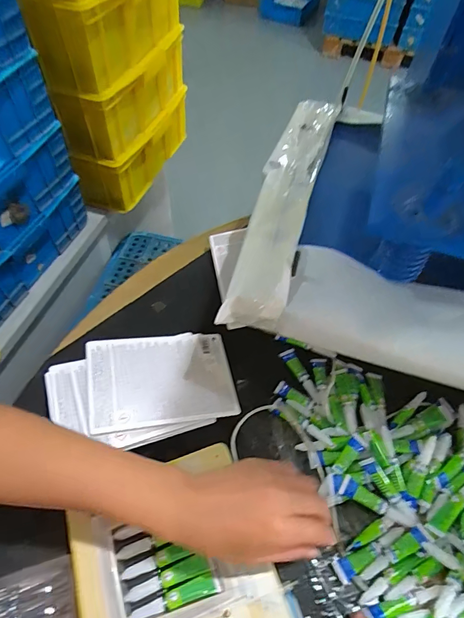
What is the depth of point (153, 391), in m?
0.462
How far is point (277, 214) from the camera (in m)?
0.459
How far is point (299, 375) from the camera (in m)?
0.496
